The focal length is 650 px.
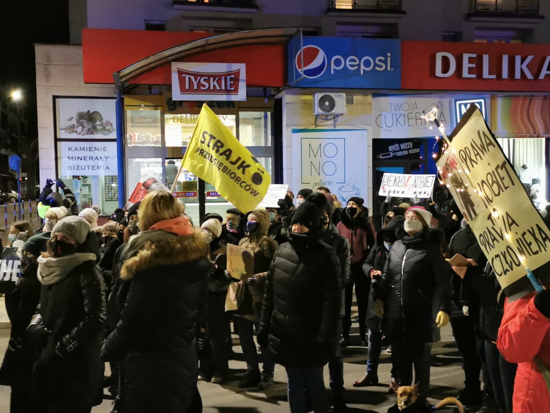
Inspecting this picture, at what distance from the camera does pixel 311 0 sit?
2283cm

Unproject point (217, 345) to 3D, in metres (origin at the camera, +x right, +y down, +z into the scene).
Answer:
(-0.64, 1.55, 7.27)

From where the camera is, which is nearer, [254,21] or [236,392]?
[236,392]

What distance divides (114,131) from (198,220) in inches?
148

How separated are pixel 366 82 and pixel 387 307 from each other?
12.0 meters

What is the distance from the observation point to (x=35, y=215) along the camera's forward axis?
88.1 feet

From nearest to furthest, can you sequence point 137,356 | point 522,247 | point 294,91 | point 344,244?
point 522,247 < point 137,356 < point 344,244 < point 294,91

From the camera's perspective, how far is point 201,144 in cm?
781

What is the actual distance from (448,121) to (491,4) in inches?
370

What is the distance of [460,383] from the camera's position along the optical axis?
22.4 ft

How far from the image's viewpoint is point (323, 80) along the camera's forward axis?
56.0ft

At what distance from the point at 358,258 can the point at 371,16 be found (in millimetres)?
16525

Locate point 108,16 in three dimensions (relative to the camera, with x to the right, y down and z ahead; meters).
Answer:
(-5.22, -5.97, 20.68)

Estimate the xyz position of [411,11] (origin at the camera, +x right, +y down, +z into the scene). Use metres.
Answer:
(4.99, -7.10, 23.68)

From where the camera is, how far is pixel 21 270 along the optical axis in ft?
16.8

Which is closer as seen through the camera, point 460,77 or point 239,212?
point 239,212

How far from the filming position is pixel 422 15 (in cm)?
2379

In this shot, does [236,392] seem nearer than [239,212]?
Yes

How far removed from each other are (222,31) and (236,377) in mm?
16741

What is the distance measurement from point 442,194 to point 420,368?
7.68m

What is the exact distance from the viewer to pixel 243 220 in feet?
28.3

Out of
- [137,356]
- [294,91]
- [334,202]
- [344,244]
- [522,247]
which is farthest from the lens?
[294,91]

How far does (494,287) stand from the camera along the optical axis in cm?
439
